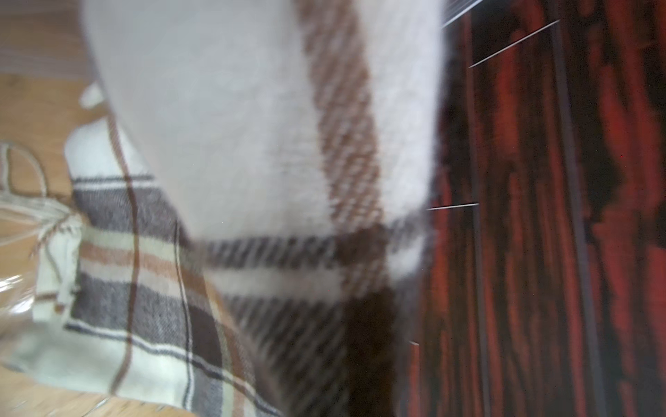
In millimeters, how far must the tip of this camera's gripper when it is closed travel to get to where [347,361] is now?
45

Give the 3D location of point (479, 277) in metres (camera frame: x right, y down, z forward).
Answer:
(0.223, 0.100, 0.356)

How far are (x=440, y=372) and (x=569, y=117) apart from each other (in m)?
0.393

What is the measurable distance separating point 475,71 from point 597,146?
0.207 meters

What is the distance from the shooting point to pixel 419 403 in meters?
0.408

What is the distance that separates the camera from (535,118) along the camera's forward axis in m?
0.329

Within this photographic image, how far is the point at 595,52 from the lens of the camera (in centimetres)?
29.1

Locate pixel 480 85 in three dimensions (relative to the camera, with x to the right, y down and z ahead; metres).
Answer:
(0.247, -0.190, 0.391)

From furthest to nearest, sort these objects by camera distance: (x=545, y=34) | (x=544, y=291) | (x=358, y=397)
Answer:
(x=545, y=34) → (x=544, y=291) → (x=358, y=397)

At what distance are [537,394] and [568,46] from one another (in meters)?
0.427

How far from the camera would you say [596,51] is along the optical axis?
292 mm

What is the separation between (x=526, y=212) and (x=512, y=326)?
147mm

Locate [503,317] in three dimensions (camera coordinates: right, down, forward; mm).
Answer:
(239, 145, 329)

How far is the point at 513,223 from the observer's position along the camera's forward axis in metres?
0.333

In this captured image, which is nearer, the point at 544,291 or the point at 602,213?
the point at 602,213

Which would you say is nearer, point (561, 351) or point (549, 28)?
point (561, 351)

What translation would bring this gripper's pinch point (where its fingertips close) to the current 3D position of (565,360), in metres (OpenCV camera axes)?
(0.278, 0.121, 0.184)

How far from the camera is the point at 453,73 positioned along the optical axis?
432mm

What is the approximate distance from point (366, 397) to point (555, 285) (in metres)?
0.357

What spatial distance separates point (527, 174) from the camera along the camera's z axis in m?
0.327

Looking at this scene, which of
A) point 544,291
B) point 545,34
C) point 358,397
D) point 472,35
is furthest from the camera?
point 472,35

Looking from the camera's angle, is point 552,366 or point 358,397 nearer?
point 358,397

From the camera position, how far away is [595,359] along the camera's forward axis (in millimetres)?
262

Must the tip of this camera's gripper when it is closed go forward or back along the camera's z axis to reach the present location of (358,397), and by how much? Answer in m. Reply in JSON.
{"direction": "back", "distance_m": 0.034}

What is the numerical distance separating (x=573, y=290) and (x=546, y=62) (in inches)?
11.37

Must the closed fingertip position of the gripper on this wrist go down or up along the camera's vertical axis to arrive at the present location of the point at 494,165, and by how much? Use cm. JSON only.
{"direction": "up", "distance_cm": 11.0}

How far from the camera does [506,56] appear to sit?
368mm
